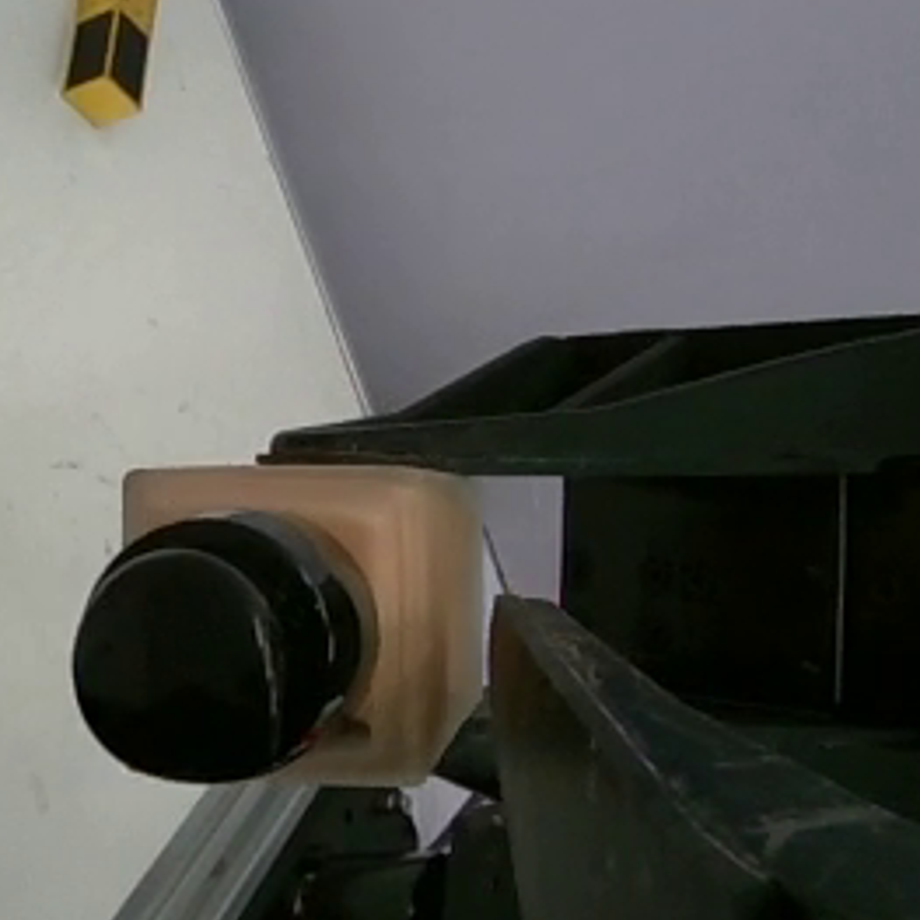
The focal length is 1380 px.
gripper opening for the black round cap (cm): 2.6
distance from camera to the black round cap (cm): 11.4
